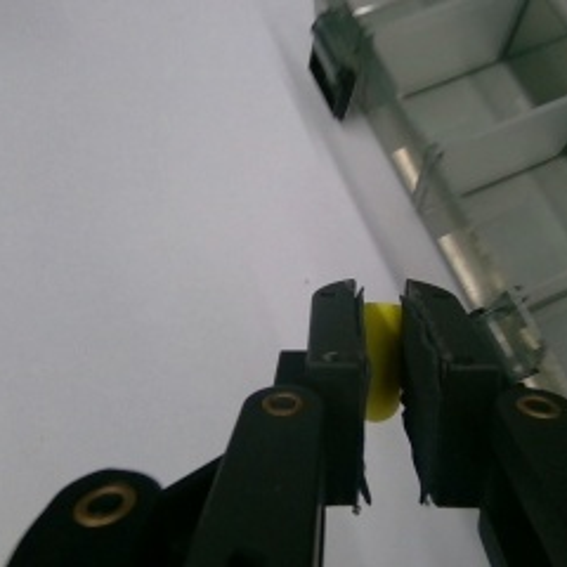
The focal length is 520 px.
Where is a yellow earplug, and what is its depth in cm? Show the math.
Pixel: (386, 398)
Opposite edges: (382, 303), (382, 419)
Apparent size = 419 - 303 = 116 px
True size ~ 2.1 cm
Distance = focal length * true size / apparent size = 520 * 2.1 / 116 = 9.4 cm
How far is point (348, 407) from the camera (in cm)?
7.2
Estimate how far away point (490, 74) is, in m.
0.208
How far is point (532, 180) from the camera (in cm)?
19.3
